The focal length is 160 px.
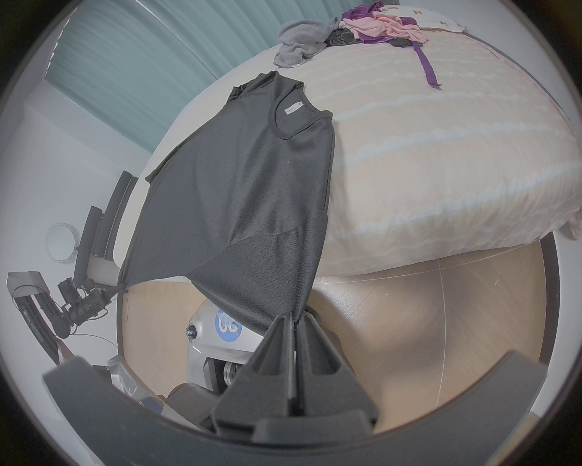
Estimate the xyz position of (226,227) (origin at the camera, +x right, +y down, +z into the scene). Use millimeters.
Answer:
(-81, -7, 189)

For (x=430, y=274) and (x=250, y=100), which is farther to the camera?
(x=430, y=274)

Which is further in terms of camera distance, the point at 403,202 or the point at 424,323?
the point at 424,323

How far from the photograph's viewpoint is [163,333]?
0.81 meters

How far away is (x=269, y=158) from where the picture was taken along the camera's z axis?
18.9 cm

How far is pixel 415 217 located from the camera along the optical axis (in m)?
0.13

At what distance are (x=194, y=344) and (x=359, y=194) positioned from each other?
0.53m

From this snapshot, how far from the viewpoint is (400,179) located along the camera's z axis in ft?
0.40

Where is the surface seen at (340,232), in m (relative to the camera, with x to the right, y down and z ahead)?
(0.051, -0.001, 0.155)

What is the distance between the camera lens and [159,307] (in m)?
0.92

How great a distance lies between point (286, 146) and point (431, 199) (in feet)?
0.57

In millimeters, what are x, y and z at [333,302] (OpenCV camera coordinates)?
(146, 239, 497)

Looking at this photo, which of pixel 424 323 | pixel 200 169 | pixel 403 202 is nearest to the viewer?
pixel 403 202

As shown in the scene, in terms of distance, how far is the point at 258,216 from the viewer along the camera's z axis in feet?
0.57

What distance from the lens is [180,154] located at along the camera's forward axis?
335mm

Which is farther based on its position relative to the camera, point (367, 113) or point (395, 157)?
point (367, 113)

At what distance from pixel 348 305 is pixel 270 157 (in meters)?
0.48

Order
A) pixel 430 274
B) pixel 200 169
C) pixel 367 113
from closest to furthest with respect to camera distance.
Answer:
pixel 367 113 → pixel 200 169 → pixel 430 274

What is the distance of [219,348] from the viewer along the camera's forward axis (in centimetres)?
31.7

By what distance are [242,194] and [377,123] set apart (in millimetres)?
185

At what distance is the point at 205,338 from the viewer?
0.34 m

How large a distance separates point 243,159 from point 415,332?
25.46 inches
